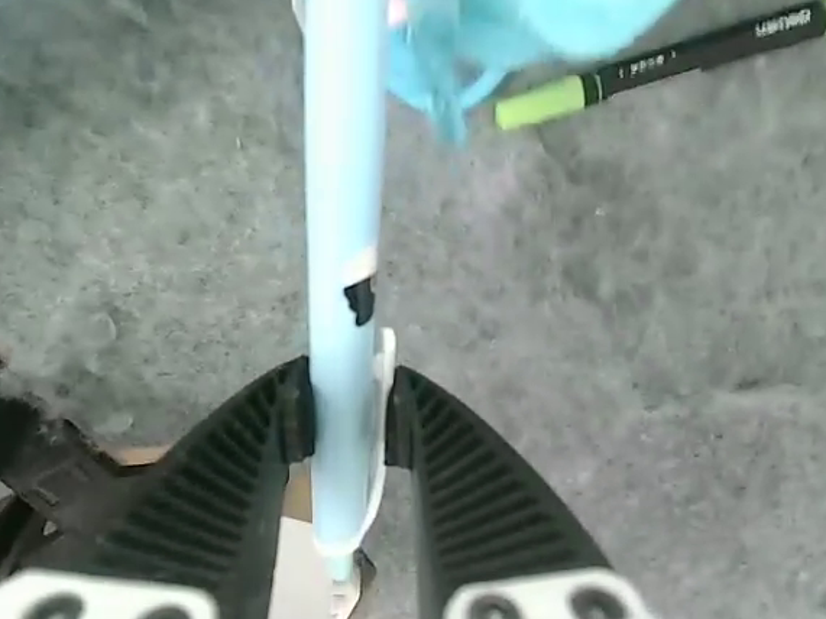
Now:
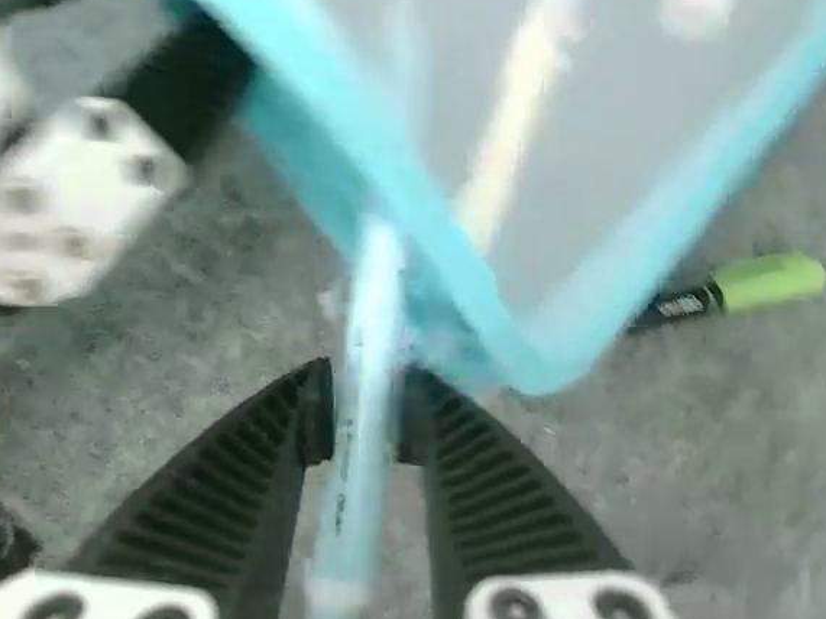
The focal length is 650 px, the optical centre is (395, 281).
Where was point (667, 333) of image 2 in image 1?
[761, 70]
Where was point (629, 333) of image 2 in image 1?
[710, 74]
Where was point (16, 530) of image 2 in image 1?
out of view
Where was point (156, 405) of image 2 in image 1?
[118, 192]
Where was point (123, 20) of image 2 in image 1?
out of view
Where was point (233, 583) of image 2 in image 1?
on the gripper
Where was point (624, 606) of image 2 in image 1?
on the gripper
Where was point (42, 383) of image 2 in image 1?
out of view
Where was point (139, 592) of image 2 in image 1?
on the gripper
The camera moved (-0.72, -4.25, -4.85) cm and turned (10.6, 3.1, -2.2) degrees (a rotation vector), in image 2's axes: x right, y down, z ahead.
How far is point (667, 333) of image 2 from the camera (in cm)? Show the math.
Same point in image 1: (761, 70)
Lens distortion: small
With the camera's turn undone = (761, 70) rotated by (-10.6, -3.1, 2.2) degrees = (708, 213)
Parallax in y = 213 − 333 = -120 px
Pixels from centre = 213 − 281 = -68 px
Depth = (focal length × move down − pixels from centre × move ahead) / parallax = (650 × (-4.25) − (-68) × (-4.85)) / (-120) = (-2762.5 − 329.8) / (-120) = -3092.3 / (-120) = 25.8 cm
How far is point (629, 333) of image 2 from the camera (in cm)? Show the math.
Same point in image 1: (710, 74)
Lens distortion: small
With the camera's turn undone = (710, 74) rotated by (-10.6, -3.1, 2.2) degrees = (662, 214)
Parallax in y = 214 − 333 = -119 px
Pixels from centre = 214 − 281 = -67 px
Depth = (focal length × move down − pixels from centre × move ahead) / parallax = (650 × (-4.25) − (-67) × (-4.85)) / (-119) = (-2762.5 − 324.95) / (-119) = -3087.45 / (-119) = 25.9 cm
